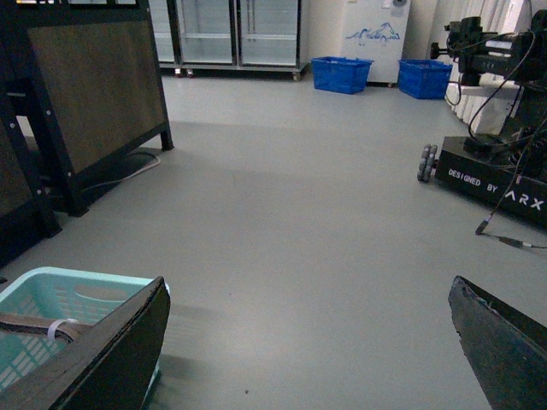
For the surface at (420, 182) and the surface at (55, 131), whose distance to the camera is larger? surface at (420, 182)
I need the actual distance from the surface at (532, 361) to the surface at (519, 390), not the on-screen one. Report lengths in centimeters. 0.9
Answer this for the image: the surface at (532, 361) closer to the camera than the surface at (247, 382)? yes
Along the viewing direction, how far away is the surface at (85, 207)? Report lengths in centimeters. 119.3
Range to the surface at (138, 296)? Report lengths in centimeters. 8.2
